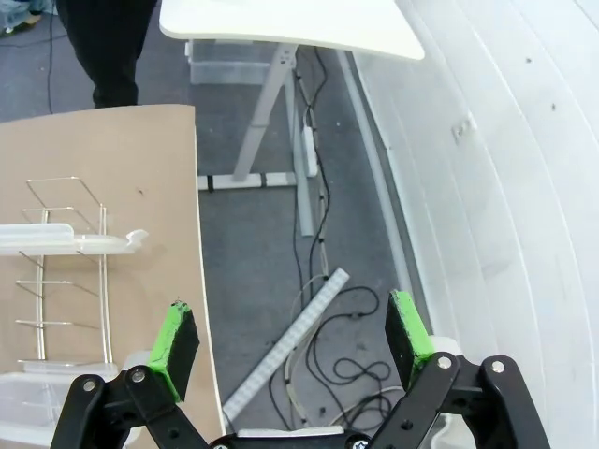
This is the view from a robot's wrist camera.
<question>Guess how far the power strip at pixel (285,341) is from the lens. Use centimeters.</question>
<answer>129</answer>
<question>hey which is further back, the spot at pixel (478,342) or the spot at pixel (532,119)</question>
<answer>spot at pixel (478,342)</answer>
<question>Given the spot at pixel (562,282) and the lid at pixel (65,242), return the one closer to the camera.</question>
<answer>lid at pixel (65,242)</answer>
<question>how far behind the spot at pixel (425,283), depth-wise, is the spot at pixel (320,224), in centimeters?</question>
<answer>20</answer>
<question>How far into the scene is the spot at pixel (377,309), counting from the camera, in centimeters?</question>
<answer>149</answer>
